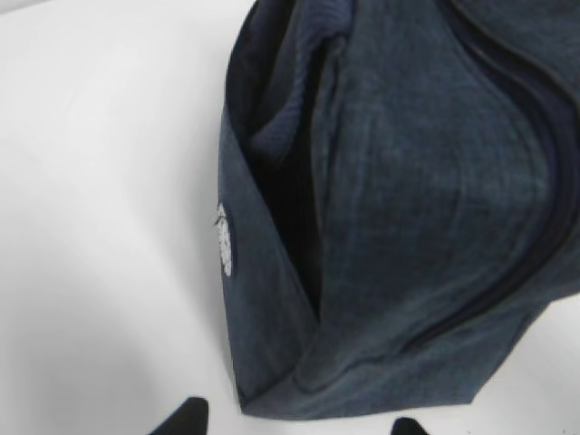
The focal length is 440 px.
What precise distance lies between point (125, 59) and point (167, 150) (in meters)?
0.078

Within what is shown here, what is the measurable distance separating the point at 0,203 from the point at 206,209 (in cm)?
11.4

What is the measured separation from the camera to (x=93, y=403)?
0.709ft

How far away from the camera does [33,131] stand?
273 mm

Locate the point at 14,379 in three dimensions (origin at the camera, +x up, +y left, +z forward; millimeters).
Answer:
(-85, 135, 218)

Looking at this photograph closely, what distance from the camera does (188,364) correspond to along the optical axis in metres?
0.227

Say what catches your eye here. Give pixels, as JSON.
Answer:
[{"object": "bag", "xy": [399, 209]}]

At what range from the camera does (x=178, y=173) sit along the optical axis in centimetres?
27.0

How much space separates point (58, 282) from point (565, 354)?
10.85 inches

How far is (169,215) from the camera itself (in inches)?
10.20

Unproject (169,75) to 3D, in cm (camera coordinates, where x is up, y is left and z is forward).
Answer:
(8.7, 8.3, 29.9)

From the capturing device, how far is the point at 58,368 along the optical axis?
0.221 m

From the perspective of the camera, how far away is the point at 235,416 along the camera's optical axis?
216 millimetres

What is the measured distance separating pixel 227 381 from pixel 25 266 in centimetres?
12.4

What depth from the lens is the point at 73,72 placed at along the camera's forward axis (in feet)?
0.957
